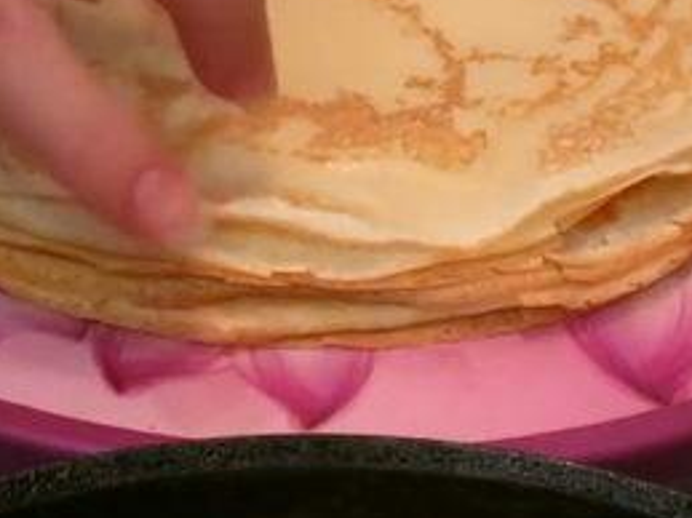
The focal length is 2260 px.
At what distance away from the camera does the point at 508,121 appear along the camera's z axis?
0.68 metres

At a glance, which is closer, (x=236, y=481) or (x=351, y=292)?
(x=236, y=481)

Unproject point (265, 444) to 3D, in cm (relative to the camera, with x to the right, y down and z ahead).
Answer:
(-2, 4, 50)

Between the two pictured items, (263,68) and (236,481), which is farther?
(263,68)

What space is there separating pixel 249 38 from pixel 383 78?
0.08 m

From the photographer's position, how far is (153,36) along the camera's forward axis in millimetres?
693

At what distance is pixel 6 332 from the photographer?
645 mm

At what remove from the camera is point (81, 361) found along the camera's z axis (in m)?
0.64

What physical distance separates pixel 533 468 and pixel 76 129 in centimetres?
16

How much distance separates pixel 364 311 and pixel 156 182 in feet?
0.26

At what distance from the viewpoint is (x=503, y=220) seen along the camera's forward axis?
2.10 feet

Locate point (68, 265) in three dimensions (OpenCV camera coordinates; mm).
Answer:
(-80, 2, 656)

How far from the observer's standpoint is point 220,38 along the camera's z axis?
0.61m

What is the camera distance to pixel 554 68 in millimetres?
699

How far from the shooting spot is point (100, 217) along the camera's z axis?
63 cm

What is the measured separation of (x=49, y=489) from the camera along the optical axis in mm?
494

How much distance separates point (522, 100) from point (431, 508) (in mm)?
210

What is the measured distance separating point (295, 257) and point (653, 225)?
4.3 inches

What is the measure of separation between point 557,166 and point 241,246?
0.31 ft

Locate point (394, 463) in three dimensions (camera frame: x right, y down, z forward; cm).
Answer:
(1, 4, 49)

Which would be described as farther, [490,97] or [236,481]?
[490,97]
